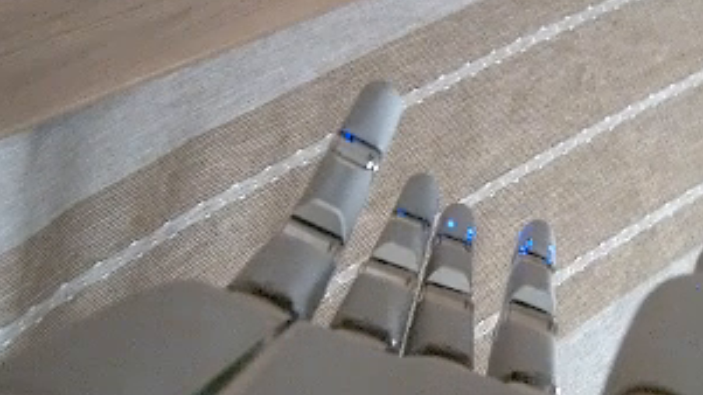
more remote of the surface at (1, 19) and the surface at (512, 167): The surface at (512, 167)
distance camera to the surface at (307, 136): 19.2 inches
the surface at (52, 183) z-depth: 19.2 inches
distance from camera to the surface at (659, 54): 19.8 inches
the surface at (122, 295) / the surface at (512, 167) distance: 13.6 inches
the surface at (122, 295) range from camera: 18.7 inches
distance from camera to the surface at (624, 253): 18.8 inches
